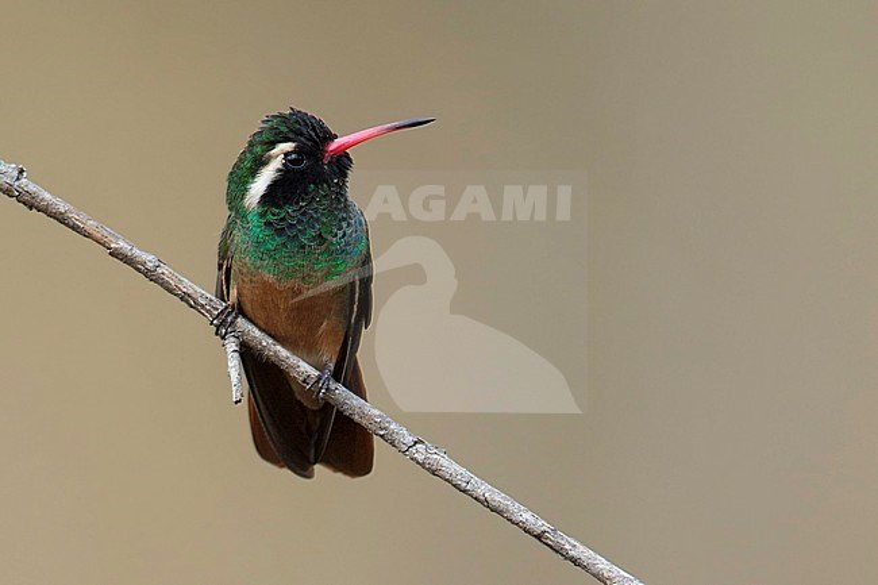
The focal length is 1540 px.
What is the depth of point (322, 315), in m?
0.327
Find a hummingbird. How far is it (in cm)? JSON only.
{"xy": [300, 284], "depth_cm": 32.4}
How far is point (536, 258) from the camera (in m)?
0.362
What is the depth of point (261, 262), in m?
0.322
